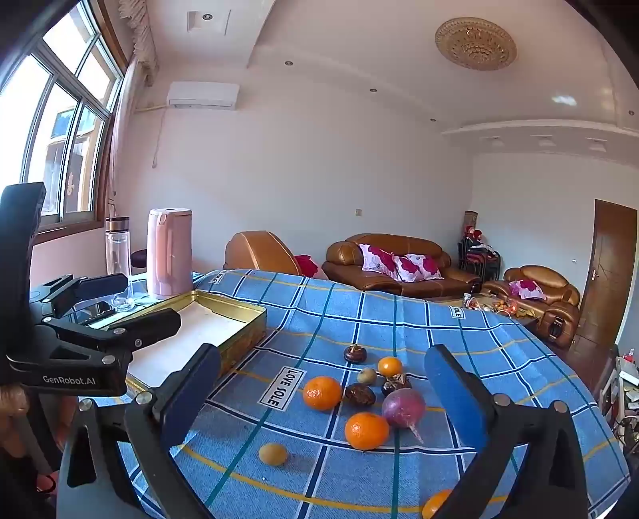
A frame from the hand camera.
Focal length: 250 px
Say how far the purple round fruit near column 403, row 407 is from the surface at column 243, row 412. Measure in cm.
19 cm
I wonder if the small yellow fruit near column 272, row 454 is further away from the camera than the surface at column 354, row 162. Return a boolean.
false
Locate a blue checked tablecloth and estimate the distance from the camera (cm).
column 399, row 319, 50 cm
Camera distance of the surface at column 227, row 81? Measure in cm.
197 cm
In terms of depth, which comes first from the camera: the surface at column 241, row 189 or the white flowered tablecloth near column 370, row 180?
can't see any white flowered tablecloth
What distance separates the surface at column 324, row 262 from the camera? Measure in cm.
299 cm
